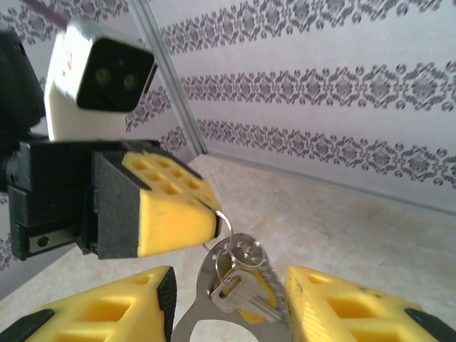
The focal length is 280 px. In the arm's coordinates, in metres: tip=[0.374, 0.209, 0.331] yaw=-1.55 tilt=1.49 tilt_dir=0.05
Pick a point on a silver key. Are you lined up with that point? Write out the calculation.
Silver key: pixel (246, 298)
Spot straight below the gripper: below the image
Offset right in the image ≈ -0.005 m
Offset up in the image ≈ 0.025 m
Image right, in the arm's axes = (cos(yaw), sin(yaw)) = (cos(-1.55), sin(-1.55)) = (0.021, -1.000)
Image up, in the arm's axes = (-sin(yaw), cos(yaw)) = (1.000, 0.021)
Move = offset right × image right + offset up × image up = -0.005 × (0.021, -1.000) + 0.025 × (1.000, 0.021) = (0.025, 0.006) m
Goal = tip + move = (0.374, 0.209) + (0.025, 0.006) = (0.399, 0.215) m
Length of the move = √(0.025² + 0.006²) = 0.026 m
Lined up (within 0.02 m)? 0.026 ≥ 0.02, so no
